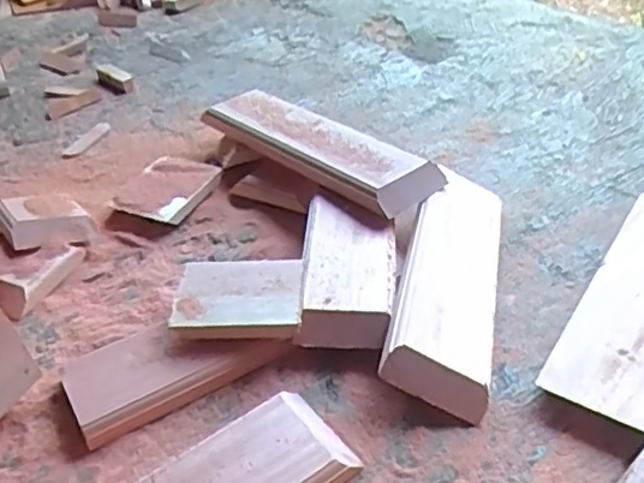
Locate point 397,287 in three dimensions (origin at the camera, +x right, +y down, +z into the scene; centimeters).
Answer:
(8.3, 5.1, 74.8)

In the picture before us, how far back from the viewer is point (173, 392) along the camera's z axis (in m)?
0.694

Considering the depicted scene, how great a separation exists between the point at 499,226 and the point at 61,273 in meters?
0.569

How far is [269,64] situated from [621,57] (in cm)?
69.7

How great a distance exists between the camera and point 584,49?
1340 millimetres

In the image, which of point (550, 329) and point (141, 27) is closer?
point (550, 329)

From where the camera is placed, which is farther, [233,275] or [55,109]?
[55,109]

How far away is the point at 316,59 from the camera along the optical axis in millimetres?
1412

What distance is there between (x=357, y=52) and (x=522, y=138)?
1.547 ft

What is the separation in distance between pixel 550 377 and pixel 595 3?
4.959 ft

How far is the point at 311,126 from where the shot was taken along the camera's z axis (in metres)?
0.983

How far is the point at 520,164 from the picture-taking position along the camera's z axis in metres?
1.034

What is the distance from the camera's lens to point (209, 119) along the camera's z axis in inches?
41.44

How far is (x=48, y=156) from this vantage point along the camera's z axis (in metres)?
1.133

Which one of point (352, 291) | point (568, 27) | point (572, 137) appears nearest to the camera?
point (352, 291)

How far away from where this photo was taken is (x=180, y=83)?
52.52 inches

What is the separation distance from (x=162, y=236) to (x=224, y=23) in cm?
82.3

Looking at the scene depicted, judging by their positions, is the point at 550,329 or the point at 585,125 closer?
the point at 550,329

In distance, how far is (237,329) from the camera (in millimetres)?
721

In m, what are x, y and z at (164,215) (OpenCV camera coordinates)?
(-0.221, -0.036, 0.942)

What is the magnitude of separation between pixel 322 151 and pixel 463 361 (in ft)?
1.242

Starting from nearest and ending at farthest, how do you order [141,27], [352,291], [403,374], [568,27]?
[403,374] → [352,291] → [568,27] → [141,27]

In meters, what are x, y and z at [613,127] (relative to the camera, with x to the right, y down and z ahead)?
(0.474, -0.185, 1.095)
